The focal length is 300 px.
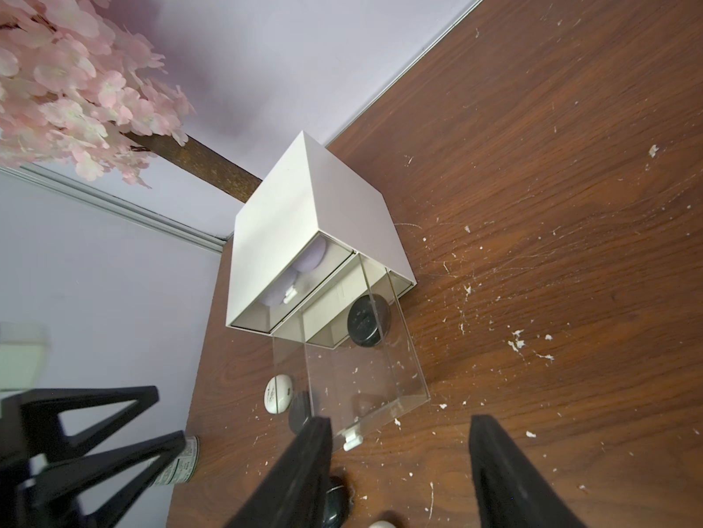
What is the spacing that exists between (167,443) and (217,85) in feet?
1.86

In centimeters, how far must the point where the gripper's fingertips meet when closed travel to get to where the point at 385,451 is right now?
24.7

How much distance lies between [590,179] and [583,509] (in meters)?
0.24

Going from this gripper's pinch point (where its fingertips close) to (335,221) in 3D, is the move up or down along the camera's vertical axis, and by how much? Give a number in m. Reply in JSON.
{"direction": "up", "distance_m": 0.090}

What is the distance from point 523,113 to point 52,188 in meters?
1.00

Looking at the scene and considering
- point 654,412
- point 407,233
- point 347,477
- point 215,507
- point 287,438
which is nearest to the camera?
point 654,412

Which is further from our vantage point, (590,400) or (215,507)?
(215,507)

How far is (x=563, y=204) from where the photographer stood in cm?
25.2

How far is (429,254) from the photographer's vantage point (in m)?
0.35

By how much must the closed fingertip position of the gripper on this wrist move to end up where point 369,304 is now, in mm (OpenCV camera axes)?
(7, -14, 198)

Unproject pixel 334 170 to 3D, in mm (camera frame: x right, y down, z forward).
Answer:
(-19, -109, 375)

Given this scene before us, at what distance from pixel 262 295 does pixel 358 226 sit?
12.0cm

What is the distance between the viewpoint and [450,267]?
0.32m

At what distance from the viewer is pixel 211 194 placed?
82.9 centimetres

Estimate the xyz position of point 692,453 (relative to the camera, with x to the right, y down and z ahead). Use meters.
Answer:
(0.202, 0.106, 0.149)

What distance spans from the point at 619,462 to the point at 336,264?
26.1 centimetres

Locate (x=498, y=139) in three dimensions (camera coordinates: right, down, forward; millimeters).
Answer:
(174, -137, 331)

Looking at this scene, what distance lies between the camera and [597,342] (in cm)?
20.1

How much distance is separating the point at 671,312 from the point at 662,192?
8.9 cm

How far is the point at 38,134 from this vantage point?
421 mm

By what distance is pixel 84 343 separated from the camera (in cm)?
69.3

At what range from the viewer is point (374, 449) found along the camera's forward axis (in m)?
0.31

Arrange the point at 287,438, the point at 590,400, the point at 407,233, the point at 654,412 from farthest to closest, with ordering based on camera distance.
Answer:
the point at 287,438 → the point at 407,233 → the point at 590,400 → the point at 654,412

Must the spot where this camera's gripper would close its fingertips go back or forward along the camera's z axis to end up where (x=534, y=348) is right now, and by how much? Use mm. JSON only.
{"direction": "forward", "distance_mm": 137}

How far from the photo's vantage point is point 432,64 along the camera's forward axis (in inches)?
18.91

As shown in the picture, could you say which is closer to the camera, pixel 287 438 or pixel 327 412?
pixel 327 412
